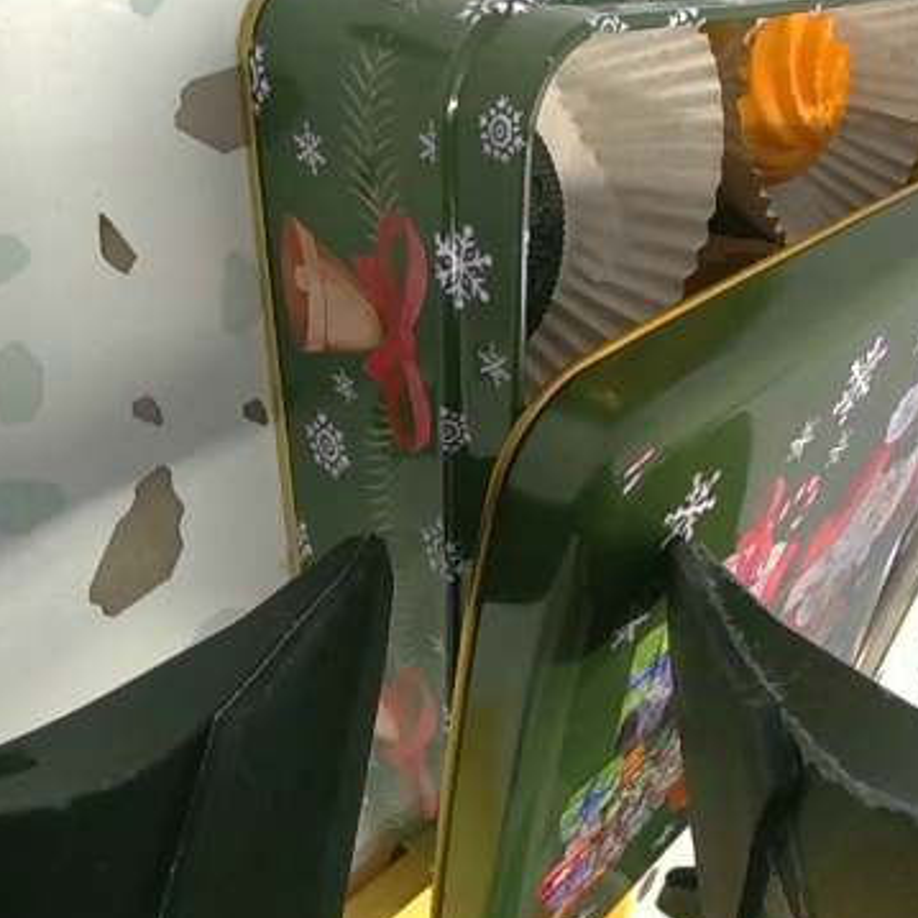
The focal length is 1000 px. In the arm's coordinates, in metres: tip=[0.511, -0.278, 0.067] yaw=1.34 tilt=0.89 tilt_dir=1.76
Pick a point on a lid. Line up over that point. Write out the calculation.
Lid: pixel (770, 510)
Spot straight below the gripper: (523, 553)
Offset right in the image ≈ 0.053 m
Offset up in the image ≈ -0.015 m (as if seen from straight overhead; perspective puts the point's pixel above the landing spot)
Image right, in the arm's axes = (cos(yaw), sin(yaw)) = (cos(1.34), sin(1.34)) = (0.229, 0.973)
Image up, in the arm's axes = (-sin(yaw), cos(yaw)) = (-0.973, 0.229)
Move = offset right · image right + offset up · image up = 0.053 · (0.229, 0.973) + (-0.015) · (-0.973, 0.229) = (0.027, 0.048) m
Goal = tip + move = (0.511, -0.278) + (0.027, 0.048) = (0.538, -0.230) m
Length of the move = √(0.027² + 0.048²) = 0.055 m
Lined up before the move (within 0.02 m)? 0.055 ≥ 0.02, so no
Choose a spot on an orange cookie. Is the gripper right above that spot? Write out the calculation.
Orange cookie: pixel (801, 95)
Spot straight below the gripper: (523, 553)
Offset right in the image ≈ 0.111 m
Offset up in the image ≈ 0.045 m
Image right, in the arm's axes = (cos(yaw), sin(yaw)) = (cos(1.34), sin(1.34)) = (0.229, 0.973)
Image up, in the arm's axes = (-sin(yaw), cos(yaw)) = (-0.973, 0.229)
Move = offset right · image right + offset up · image up = 0.111 · (0.229, 0.973) + 0.045 · (-0.973, 0.229) = (-0.018, 0.118) m
Goal = tip + move = (0.511, -0.278) + (-0.018, 0.118) = (0.493, -0.160) m
Length of the move = √((-0.018)² + 0.118²) = 0.119 m
Lined up (within 0.02 m)? 0.119 ≥ 0.02, so no
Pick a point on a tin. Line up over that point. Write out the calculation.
Tin: pixel (356, 280)
Spot straight below the gripper: (523, 553)
Offset right in the image ≈ -0.005 m
Offset up in the image ≈ 0.038 m
Image right, in the arm's axes = (cos(yaw), sin(yaw)) = (cos(1.34), sin(1.34)) = (0.229, 0.973)
Image up, in the arm's axes = (-sin(yaw), cos(yaw)) = (-0.973, 0.229)
Move = offset right · image right + offset up · image up = -0.005 · (0.229, 0.973) + 0.038 · (-0.973, 0.229) = (-0.038, 0.004) m
Goal = tip + move = (0.511, -0.278) + (-0.038, 0.004) = (0.473, -0.274) m
Length of the move = √((-0.038)² + 0.004²) = 0.038 m
Lined up before the move (within 0.02 m)? 0.038 ≥ 0.02, so no
